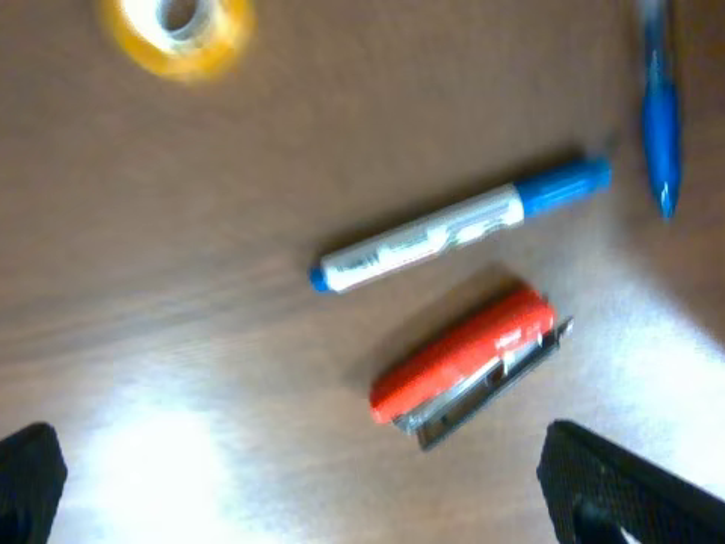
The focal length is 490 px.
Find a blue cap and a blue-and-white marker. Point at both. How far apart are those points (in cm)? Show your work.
Blue cap: pixel (567, 186), depth ≈ 21.5 cm
Blue-and-white marker: pixel (493, 212), depth ≈ 22.0 cm
Difference in the image plane ≈ 3.3 cm
Depth difference = 22.0 − 21.5 = 0.5 cm
Straight-line distance = √(difference in the image plane² + depth difference²) = √(3.3² + 0.5²) = 3.3 cm
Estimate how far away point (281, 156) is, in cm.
23.0
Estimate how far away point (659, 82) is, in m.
0.202
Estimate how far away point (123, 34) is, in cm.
19.7
